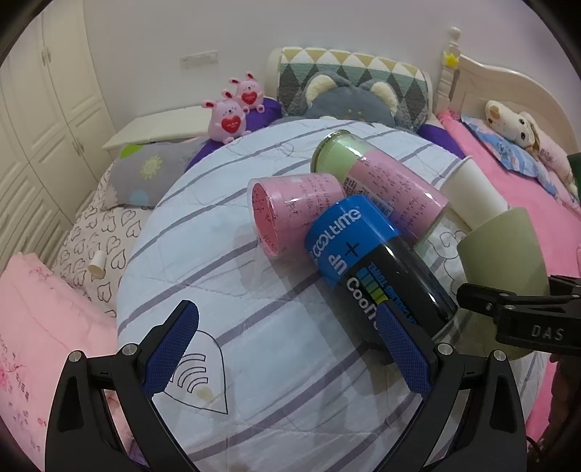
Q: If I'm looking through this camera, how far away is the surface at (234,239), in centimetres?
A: The depth is 20.2 cm.
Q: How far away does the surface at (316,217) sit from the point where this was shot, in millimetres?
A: Close to 158 mm.
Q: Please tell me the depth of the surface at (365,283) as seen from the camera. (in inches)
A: The camera is 4.8 in from the surface at (365,283).
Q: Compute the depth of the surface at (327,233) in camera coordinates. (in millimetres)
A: Maybe 143 mm.
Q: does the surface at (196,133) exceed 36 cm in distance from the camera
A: yes
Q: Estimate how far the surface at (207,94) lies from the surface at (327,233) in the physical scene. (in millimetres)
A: Roughly 1310 mm in a straight line.
